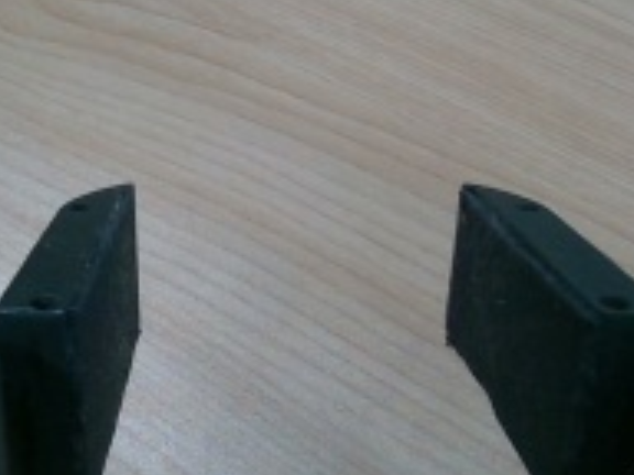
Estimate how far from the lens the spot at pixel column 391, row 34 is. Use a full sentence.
The spot at pixel column 391, row 34 is at a depth of 22.5 centimetres.
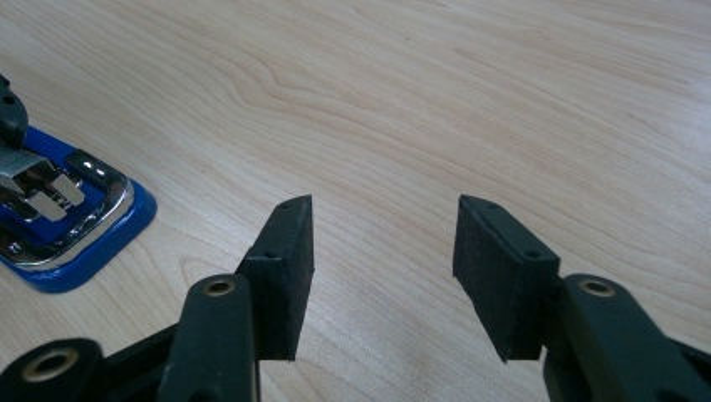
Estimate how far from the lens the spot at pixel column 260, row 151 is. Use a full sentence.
The spot at pixel column 260, row 151 is at a depth of 19.8 centimetres.
